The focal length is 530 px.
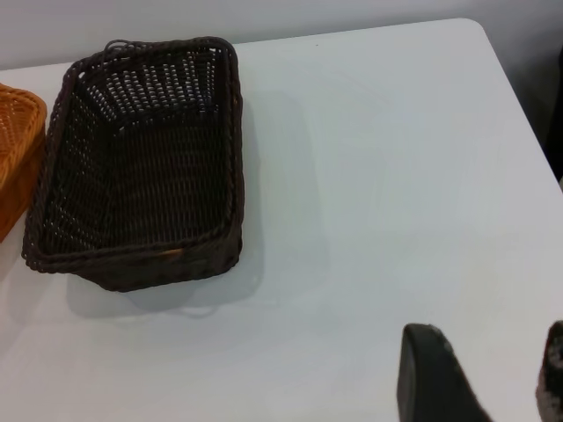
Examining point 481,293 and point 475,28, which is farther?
point 475,28

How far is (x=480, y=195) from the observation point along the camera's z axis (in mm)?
570

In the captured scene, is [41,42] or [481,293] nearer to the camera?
[481,293]

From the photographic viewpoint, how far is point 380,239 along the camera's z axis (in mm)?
549

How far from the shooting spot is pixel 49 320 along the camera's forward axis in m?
0.52

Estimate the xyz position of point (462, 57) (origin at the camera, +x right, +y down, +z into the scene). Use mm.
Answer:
(238, -204, 694)

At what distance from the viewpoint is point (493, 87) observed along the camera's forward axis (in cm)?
65.9

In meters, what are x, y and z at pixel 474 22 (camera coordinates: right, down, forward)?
(0.267, -0.261, 0.730)

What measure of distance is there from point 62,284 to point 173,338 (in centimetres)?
13.4

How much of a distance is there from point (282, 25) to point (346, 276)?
409mm

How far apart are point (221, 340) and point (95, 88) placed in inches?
13.47

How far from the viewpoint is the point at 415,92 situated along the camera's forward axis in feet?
2.18

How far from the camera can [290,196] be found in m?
0.59

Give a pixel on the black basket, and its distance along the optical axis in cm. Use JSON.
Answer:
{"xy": [141, 167], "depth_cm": 62.7}

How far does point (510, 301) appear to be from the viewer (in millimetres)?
501

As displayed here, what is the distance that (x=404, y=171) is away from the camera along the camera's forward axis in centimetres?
59.6

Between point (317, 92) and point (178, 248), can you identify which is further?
point (317, 92)

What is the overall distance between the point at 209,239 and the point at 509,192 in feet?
1.07

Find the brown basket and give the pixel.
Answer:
[18, 149]
